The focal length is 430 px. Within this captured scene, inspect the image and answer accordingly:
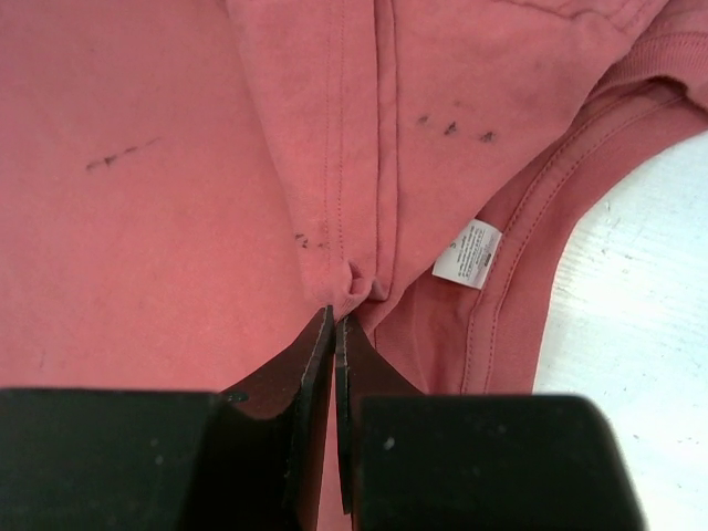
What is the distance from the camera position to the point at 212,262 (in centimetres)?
21.9

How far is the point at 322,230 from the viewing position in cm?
16.2

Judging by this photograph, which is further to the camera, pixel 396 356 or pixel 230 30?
pixel 230 30

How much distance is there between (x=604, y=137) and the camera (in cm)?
16.7

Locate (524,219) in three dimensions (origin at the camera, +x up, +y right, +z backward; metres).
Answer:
(0.021, 0.069, -0.175)

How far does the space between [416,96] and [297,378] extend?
5.25 inches

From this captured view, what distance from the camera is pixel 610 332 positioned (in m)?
0.169

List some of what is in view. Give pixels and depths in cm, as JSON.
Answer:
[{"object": "white care label", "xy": [470, 252], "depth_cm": 16.6}]

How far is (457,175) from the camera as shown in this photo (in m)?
0.167

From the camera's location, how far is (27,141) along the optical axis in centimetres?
26.0

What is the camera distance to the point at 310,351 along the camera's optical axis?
0.105 metres

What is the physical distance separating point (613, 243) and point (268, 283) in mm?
150

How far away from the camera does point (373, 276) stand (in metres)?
0.153

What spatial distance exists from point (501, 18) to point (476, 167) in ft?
0.199

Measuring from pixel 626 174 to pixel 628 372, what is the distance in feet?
0.253

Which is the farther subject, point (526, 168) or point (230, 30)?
point (230, 30)

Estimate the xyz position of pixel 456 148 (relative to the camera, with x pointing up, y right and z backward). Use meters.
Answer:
(0.048, 0.040, -0.169)

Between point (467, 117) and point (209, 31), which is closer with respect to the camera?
point (467, 117)
